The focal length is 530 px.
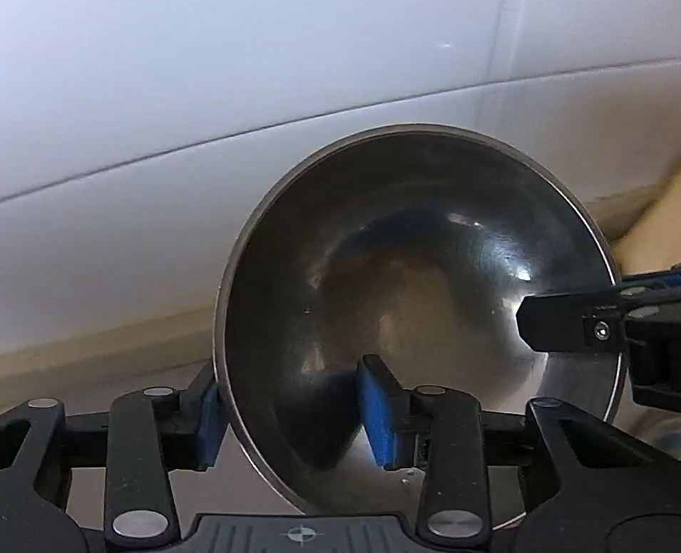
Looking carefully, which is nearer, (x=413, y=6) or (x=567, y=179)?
(x=413, y=6)

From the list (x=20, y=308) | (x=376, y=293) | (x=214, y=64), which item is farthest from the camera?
(x=20, y=308)

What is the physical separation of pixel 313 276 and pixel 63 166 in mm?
136

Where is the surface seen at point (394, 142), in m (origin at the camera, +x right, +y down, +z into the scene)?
(0.015, -0.037, 0.145)

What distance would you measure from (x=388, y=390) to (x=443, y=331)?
5.5 cm

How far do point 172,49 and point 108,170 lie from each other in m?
0.07

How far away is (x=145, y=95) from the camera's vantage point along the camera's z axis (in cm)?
19.7

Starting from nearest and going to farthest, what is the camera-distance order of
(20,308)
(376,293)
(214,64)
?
(376,293), (214,64), (20,308)

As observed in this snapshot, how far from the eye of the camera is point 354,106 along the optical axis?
242 mm

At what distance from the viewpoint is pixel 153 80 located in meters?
0.19

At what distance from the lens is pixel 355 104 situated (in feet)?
0.79

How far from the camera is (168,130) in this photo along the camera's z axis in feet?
0.71

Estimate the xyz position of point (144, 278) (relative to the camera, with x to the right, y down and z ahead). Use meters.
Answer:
(-0.116, 0.002, 0.298)

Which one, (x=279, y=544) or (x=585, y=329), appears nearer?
(x=279, y=544)

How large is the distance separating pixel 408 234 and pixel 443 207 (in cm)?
1.4

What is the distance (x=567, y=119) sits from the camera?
0.30 meters

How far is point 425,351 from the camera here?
0.17m

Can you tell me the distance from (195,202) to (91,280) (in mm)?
84

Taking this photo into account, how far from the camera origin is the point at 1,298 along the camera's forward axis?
0.27m

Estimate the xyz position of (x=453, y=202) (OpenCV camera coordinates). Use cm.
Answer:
(3.5, -2.3, 16.1)

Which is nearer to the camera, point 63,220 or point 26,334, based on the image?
point 63,220

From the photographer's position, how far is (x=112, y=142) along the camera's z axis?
210 millimetres

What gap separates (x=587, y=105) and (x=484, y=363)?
0.712ft
